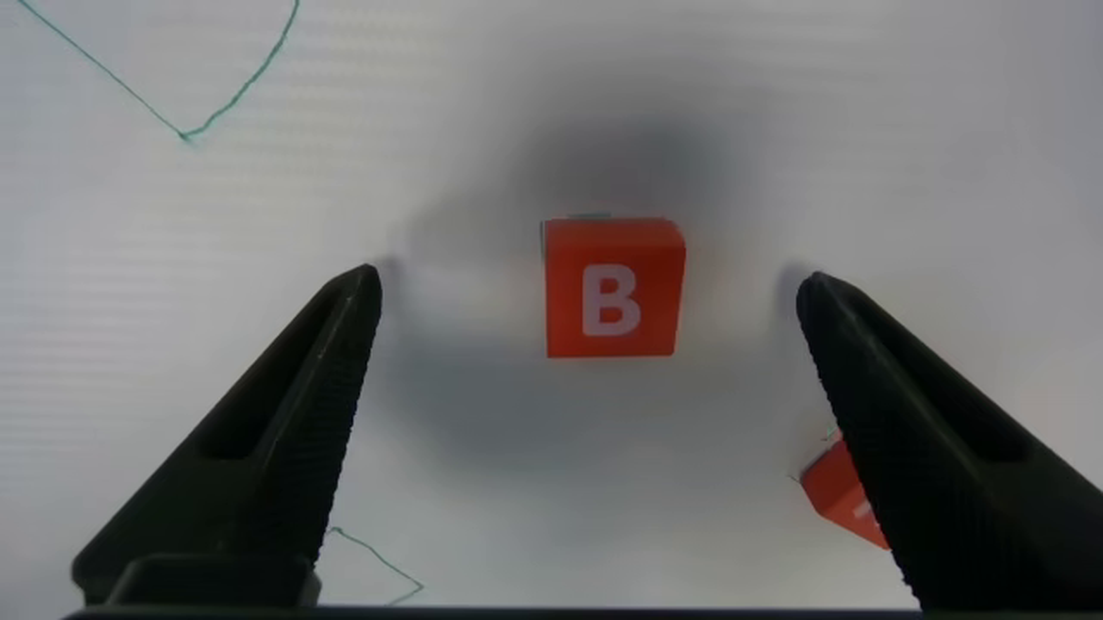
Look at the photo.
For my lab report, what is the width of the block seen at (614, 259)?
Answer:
2.9 cm
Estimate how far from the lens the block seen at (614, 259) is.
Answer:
11.5 cm
